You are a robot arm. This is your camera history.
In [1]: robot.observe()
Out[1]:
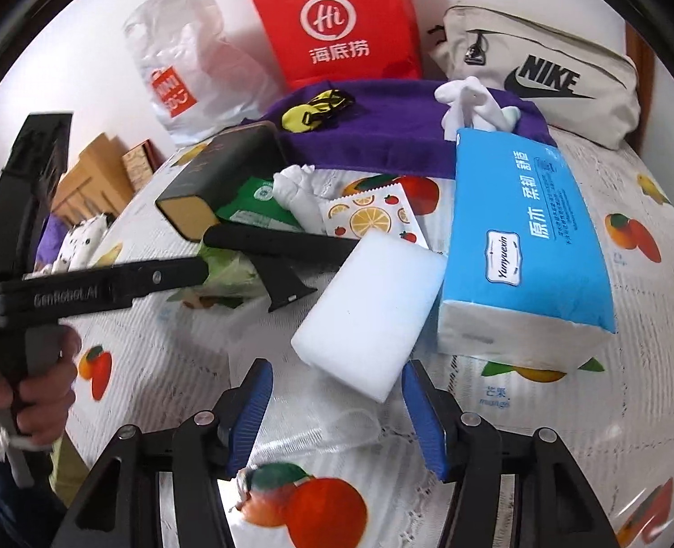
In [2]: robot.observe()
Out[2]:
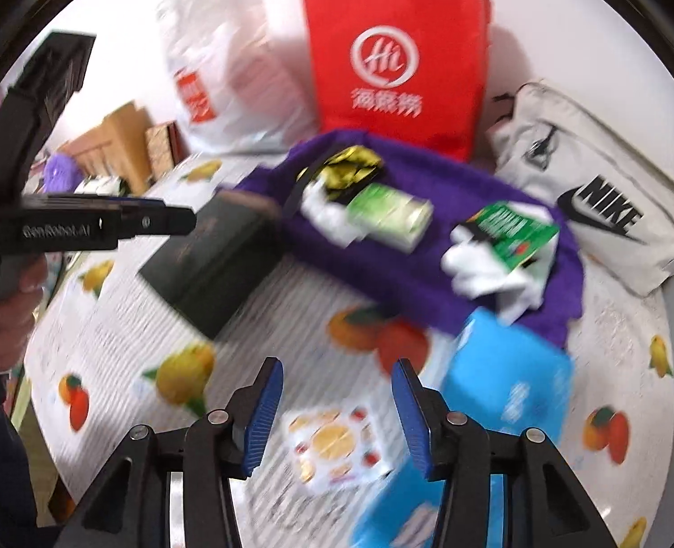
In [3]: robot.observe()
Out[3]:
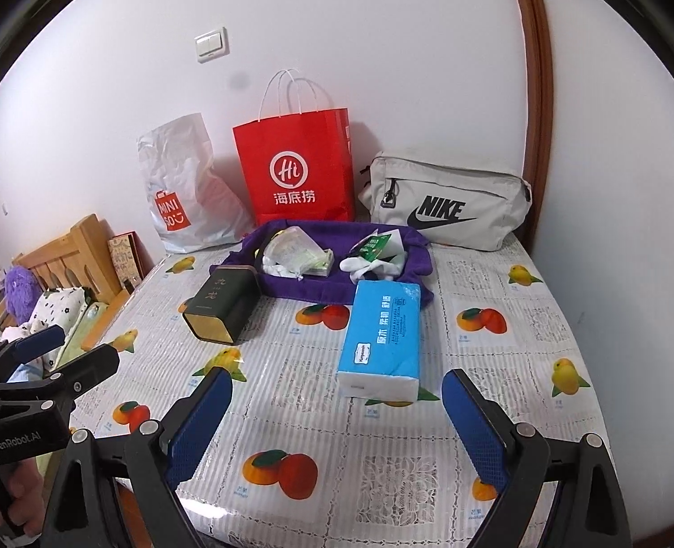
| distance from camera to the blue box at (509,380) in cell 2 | 123 millimeters |
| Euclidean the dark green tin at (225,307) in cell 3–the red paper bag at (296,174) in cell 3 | 327 millimeters |
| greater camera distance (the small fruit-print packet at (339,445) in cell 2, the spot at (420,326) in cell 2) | The spot at (420,326) in cell 2 |
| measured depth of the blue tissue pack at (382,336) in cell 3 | 300 millimeters |
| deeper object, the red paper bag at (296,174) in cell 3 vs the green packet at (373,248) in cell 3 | The red paper bag |
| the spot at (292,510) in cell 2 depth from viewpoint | 131 millimeters |
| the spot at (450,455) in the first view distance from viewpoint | 60 millimeters |
